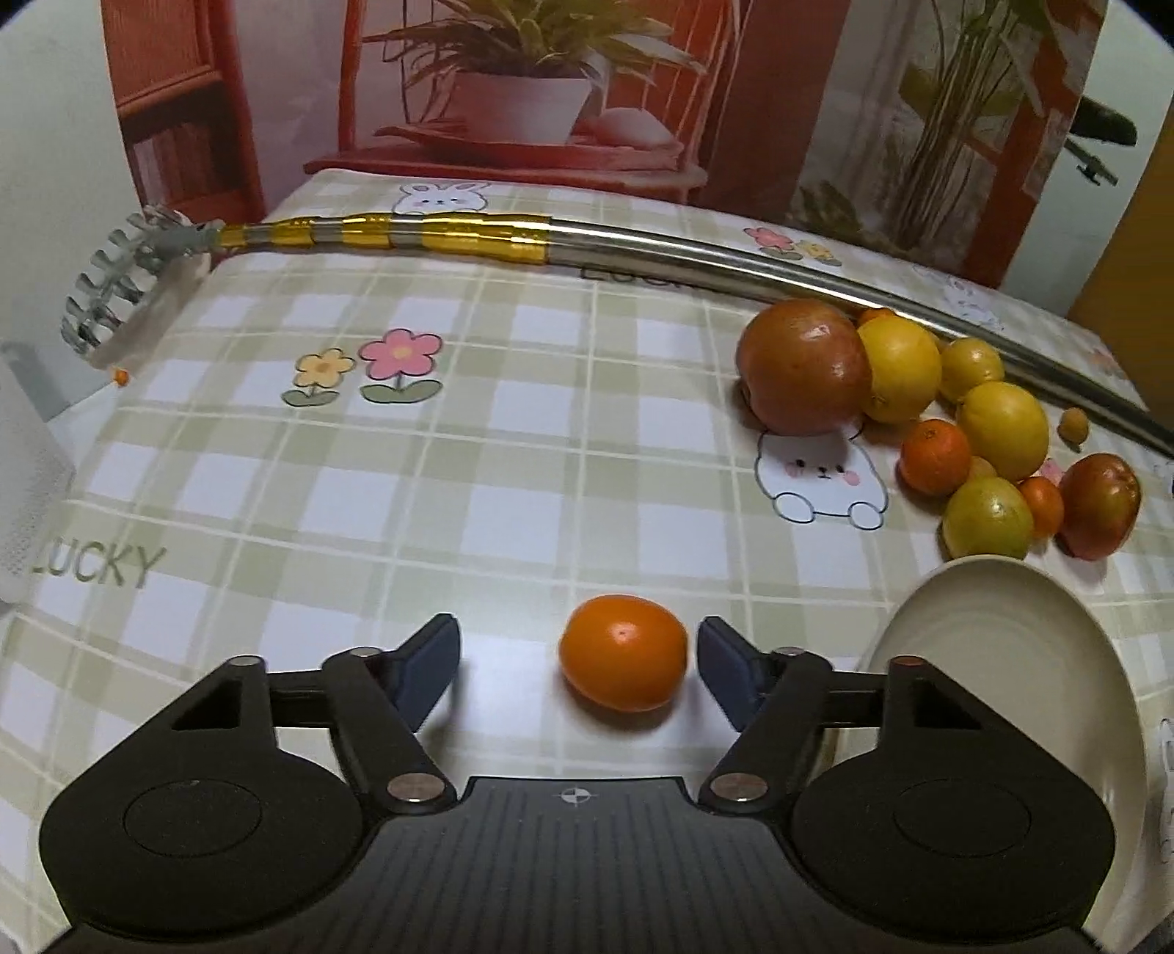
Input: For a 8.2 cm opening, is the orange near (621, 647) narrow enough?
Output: Yes.
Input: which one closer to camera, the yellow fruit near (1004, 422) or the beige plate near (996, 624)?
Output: The beige plate is the nearer one.
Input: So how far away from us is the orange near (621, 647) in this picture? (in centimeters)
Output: Close to 14.1 cm.
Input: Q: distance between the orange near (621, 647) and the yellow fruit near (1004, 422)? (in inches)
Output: Straight line: 9.5 in.
